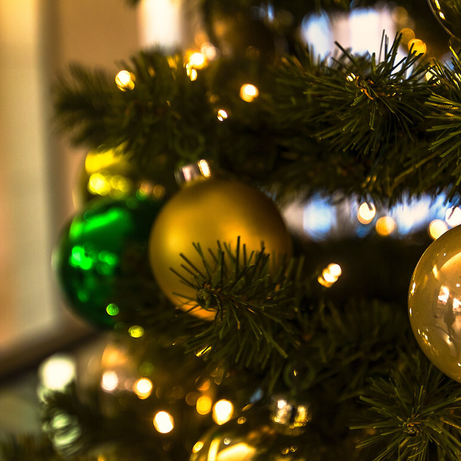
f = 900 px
Query: What's the spatial distance between the green christmas ball ornament at x=100, y=254 and the pine branch at x=427, y=422 in cm? A rough figure will do. Tell me briefly.
Result: About 28 centimetres.
Query: Judging by the image, how wide do you think the large gold ornament at x=209, y=227 is in cm? A rough figure will do. Answer in a sentence.
Result: It's about 7 centimetres across.
Query: Which has more distance from the camera: the green christmas ball ornament at x=100, y=254 or the pine branch at x=427, y=422? Answer in a sentence.
Result: The green christmas ball ornament lies farther out.
